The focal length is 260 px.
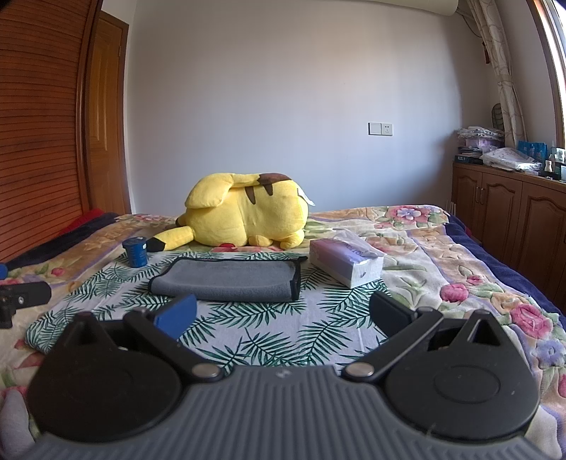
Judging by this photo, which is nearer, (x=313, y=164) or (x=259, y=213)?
(x=259, y=213)

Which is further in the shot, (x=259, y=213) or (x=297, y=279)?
(x=259, y=213)

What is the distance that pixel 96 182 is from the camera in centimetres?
142.6

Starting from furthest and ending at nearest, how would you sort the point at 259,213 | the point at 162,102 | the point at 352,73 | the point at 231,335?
1. the point at 162,102
2. the point at 352,73
3. the point at 259,213
4. the point at 231,335

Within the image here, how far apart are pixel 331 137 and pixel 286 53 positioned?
67.3cm

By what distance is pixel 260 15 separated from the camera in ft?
4.508

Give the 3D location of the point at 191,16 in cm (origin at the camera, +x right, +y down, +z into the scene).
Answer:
(-71.0, -164.6, 138.8)

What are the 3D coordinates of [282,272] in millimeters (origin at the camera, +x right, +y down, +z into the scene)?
(-5, 82, 536)

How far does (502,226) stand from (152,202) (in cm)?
235.6

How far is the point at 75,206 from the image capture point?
79.5 cm

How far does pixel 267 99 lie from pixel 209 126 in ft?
1.443

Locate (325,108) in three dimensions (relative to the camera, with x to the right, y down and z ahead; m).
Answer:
(0.263, -0.807, 1.560)

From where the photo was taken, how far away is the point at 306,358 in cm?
31.1

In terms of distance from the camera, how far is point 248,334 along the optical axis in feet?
1.191

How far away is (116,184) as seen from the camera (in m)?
1.655

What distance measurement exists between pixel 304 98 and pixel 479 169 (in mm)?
1203

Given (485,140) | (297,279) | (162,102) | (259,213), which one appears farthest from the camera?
(162,102)

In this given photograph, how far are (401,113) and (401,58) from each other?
413 millimetres

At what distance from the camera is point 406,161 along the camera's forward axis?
1599 millimetres

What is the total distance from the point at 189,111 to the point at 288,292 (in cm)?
168.3

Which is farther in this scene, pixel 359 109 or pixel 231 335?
pixel 359 109

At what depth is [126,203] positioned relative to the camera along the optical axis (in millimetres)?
1789

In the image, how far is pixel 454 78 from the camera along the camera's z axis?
1357mm
